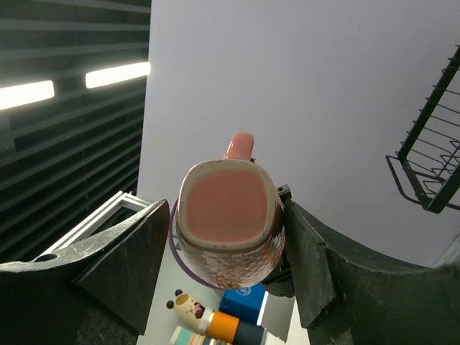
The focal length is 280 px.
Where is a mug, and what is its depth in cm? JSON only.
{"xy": [228, 215], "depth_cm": 12.0}
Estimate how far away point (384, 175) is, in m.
0.666
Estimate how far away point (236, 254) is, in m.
0.117
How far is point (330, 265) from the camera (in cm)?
7.4
